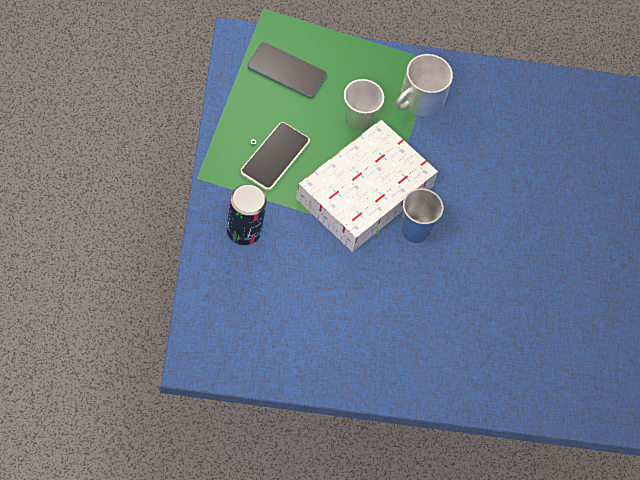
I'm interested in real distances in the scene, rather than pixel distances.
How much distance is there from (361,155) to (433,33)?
3.477 ft

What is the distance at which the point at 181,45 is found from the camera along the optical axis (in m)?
4.380

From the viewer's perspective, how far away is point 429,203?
345.7 centimetres

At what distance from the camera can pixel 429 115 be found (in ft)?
11.900

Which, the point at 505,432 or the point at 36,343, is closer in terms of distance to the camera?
the point at 505,432

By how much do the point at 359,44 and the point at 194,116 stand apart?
70.9cm

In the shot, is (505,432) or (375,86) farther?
(375,86)

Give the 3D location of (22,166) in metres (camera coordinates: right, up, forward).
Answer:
(-0.676, 0.167, 4.169)

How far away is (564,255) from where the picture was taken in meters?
3.506

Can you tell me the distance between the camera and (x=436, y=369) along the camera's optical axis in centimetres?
335.7

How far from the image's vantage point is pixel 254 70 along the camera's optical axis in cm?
362.6

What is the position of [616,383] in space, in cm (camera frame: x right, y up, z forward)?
(54.7, -26.5, 338.5)

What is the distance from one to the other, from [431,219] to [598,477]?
2.711ft

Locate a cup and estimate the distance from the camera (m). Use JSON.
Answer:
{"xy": [362, 103], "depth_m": 3.604}

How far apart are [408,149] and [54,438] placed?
998 millimetres

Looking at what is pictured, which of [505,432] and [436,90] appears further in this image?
[436,90]

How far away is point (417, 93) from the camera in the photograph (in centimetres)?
356.7

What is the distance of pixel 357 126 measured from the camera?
11.729ft
